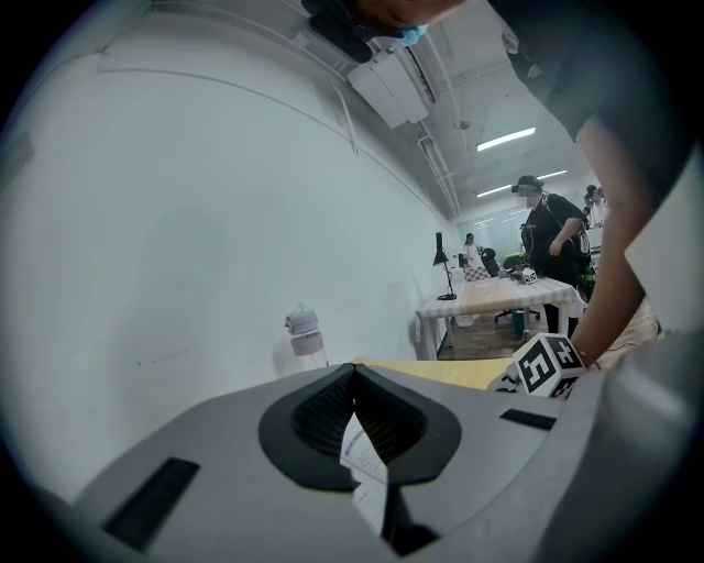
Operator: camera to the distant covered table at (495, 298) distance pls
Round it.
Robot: 87 centimeters
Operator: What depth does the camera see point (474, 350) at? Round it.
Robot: 163 centimeters
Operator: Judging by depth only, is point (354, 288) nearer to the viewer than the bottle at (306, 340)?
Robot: no
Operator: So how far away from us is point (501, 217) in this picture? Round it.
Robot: 412 centimeters
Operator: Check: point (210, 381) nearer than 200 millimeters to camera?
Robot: no
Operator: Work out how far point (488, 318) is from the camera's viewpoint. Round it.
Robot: 233 centimeters
